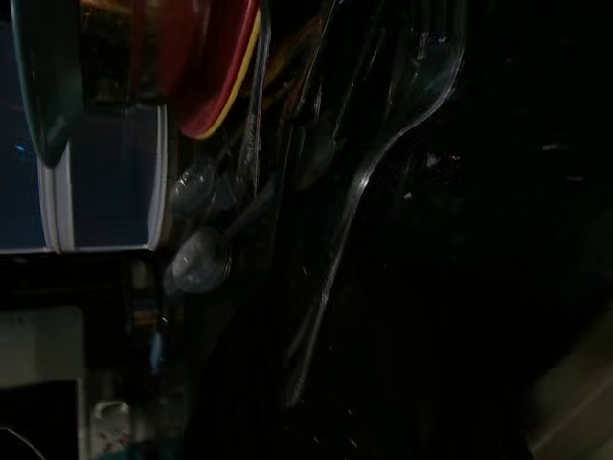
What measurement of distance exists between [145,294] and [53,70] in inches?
17.15

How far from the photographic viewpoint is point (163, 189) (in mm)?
401

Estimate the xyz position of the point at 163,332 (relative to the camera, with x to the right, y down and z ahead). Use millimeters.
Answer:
(-200, 141, 535)

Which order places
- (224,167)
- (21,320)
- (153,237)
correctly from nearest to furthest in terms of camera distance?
(224,167) < (153,237) < (21,320)

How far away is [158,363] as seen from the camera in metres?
0.564

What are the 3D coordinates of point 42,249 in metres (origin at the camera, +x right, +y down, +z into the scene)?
(-0.298, 0.019, 0.426)

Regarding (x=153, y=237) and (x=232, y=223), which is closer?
(x=232, y=223)

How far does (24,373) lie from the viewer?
576 millimetres

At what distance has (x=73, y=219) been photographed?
15.94 inches

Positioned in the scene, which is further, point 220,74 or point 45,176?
point 45,176

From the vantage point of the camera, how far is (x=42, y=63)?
0.160 metres

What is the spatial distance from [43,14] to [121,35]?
3.4 cm

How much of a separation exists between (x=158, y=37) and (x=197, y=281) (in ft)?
0.489

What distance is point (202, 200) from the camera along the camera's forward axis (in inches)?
10.98

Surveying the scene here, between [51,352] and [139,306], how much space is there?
0.180m

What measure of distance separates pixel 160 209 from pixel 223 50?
25.4 centimetres

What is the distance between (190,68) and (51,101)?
7.8cm

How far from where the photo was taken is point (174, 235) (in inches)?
18.50

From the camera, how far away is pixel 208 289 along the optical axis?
0.860 ft

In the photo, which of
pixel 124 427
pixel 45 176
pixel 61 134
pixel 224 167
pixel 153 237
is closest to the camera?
pixel 61 134

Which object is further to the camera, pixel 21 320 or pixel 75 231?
pixel 21 320

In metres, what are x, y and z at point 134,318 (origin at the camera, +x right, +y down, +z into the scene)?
(-0.250, 0.127, 0.554)

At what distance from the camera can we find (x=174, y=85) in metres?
0.229
